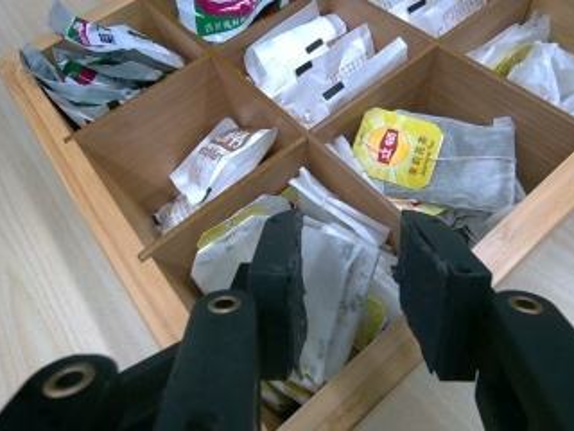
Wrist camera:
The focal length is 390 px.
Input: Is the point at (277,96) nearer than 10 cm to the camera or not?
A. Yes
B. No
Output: B
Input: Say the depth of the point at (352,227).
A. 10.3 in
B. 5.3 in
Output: B
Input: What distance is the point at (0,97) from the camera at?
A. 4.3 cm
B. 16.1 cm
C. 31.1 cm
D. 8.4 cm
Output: C
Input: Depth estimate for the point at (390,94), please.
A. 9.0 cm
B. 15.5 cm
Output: B
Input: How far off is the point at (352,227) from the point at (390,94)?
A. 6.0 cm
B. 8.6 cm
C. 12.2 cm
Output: A
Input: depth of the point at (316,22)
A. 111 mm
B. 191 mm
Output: B
